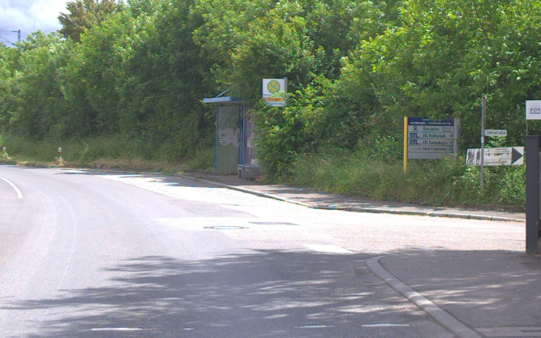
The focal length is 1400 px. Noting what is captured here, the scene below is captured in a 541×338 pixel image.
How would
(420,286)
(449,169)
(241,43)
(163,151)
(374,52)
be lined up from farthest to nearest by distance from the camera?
(163,151)
(241,43)
(374,52)
(449,169)
(420,286)

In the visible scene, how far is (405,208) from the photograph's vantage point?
108 ft

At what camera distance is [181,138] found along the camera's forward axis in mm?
67452

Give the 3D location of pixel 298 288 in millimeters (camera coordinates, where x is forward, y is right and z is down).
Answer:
(13879, 282, 1173)

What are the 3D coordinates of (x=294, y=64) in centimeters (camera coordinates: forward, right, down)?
(4582, 79, -340)

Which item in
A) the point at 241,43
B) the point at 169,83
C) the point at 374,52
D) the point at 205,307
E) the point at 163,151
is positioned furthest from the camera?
the point at 163,151

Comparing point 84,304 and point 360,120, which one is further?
point 360,120

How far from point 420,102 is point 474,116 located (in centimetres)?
153

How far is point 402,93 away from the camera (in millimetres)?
40580

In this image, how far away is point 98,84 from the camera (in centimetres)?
7909

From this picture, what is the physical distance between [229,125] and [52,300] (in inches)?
1549

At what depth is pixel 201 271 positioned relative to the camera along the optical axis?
15649mm

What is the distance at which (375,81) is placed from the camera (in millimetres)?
42380

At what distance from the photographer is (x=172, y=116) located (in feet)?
227

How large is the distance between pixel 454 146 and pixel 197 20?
1086 inches

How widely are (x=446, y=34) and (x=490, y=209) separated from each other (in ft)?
20.5

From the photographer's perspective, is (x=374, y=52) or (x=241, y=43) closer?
(x=374, y=52)

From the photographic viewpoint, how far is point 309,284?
47.1 ft

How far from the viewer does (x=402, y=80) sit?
132 ft

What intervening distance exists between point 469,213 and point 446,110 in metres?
5.01

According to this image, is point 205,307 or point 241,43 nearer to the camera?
point 205,307

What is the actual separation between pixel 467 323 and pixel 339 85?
107 ft

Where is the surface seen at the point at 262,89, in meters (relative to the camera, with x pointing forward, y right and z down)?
(46.41, -0.26, -2.63)
